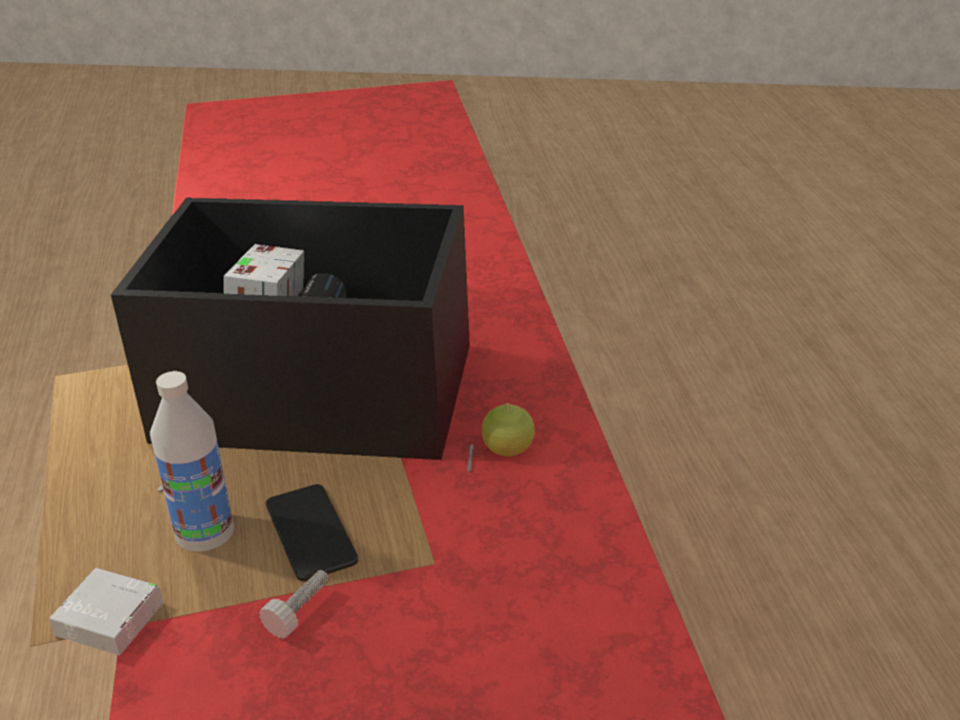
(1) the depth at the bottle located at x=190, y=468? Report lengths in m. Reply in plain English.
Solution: Around 1.22 metres.
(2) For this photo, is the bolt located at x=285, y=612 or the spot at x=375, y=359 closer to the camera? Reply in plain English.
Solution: The bolt located at x=285, y=612 is the nearer one.
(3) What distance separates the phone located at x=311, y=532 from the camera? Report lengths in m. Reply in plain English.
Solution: I'd say 1.29 metres.
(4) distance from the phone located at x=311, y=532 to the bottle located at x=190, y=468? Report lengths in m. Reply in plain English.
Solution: roughly 0.16 metres
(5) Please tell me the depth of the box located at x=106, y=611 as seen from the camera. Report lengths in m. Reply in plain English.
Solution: Around 1.18 metres.
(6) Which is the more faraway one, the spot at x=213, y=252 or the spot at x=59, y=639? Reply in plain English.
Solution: The farther one is the spot at x=213, y=252.
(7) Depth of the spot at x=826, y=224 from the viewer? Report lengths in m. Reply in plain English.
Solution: Approximately 3.64 metres.
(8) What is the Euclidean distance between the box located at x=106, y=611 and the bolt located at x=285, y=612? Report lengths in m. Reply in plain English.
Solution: The distance is about 0.19 metres.
